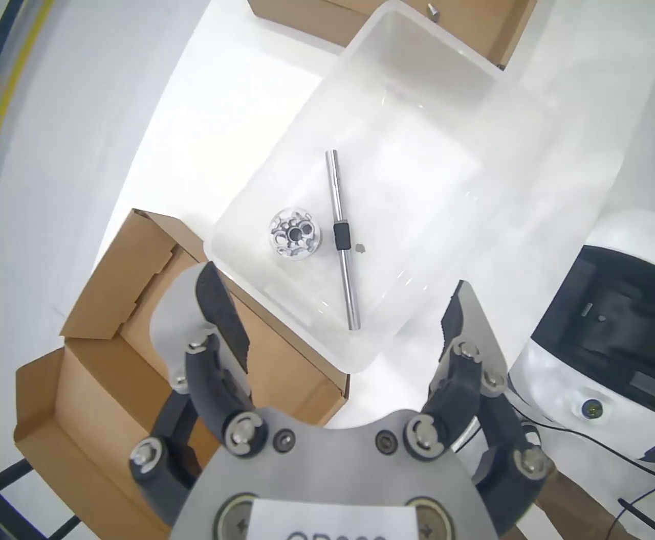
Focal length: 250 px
Q1. What distance separates the tray at x=292, y=128 from the camera?
[A] 263 mm
[B] 383 mm
A1. A

Q2. What's the additional depth of the point at x=70, y=469 compared with the point at x=408, y=418?
[A] 281 mm
[B] 401 mm
A2. A

Q3. Estimate the distance between the camera and the rod at x=340, y=240.
[A] 609 mm
[B] 295 mm
A3. B

Q4. depth from camera for the hub at x=294, y=238
[A] 499 mm
[B] 76 mm
[C] 143 mm
[D] 267 mm
A4. D

